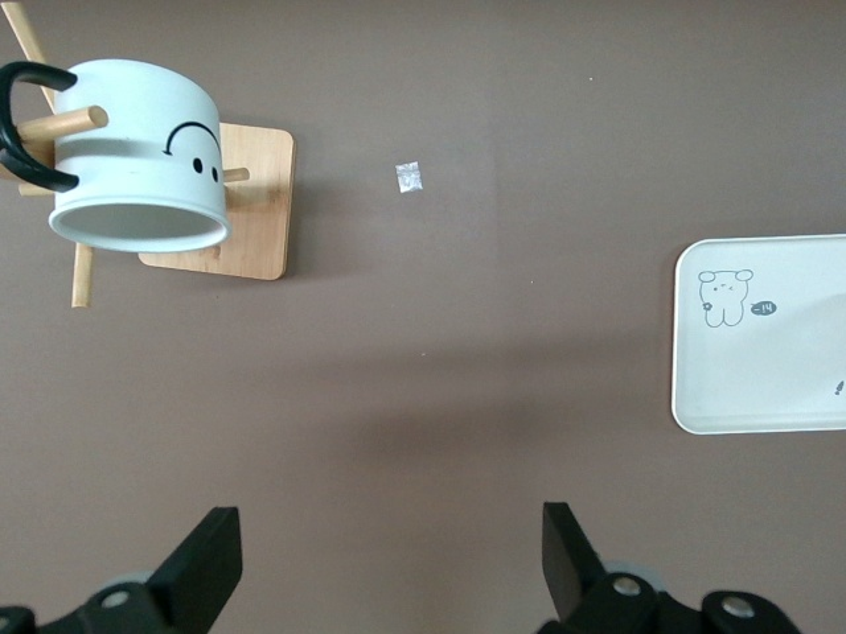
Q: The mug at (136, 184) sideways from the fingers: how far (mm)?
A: 144 mm to the left.
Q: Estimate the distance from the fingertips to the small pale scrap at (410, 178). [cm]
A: Something like 44 cm.
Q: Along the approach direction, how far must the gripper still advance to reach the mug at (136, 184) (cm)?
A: Roughly 12 cm ahead of the tips.
